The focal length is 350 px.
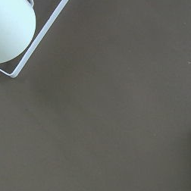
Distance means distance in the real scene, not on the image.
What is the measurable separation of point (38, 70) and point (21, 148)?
0.09 meters

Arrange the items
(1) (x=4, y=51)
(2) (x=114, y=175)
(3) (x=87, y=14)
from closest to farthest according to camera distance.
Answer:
1. (1) (x=4, y=51)
2. (2) (x=114, y=175)
3. (3) (x=87, y=14)

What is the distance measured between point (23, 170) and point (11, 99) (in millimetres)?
82

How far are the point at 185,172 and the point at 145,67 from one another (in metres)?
0.13

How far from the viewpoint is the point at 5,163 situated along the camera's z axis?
0.41m

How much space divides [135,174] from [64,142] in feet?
0.29

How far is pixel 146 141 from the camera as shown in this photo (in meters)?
0.40

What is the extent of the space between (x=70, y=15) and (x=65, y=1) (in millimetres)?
18

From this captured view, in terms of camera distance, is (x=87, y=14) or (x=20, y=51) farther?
(x=87, y=14)

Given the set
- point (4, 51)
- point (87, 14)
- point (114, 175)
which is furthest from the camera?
point (87, 14)

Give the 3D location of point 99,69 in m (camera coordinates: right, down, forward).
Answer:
(0.004, -0.031, 0.416)

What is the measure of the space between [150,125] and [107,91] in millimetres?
63

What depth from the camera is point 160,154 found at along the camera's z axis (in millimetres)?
398

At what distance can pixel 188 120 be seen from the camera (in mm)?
402

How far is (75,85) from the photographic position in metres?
0.41

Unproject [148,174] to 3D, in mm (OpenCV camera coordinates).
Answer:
(60, 90, 396)

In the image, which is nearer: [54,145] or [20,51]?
[20,51]

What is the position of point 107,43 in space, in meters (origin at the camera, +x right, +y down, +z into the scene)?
(0.015, -0.062, 0.420)

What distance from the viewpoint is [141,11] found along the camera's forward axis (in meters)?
0.42

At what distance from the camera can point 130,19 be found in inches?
16.64

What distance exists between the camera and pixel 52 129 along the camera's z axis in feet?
1.34

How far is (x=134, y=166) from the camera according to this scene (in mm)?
398
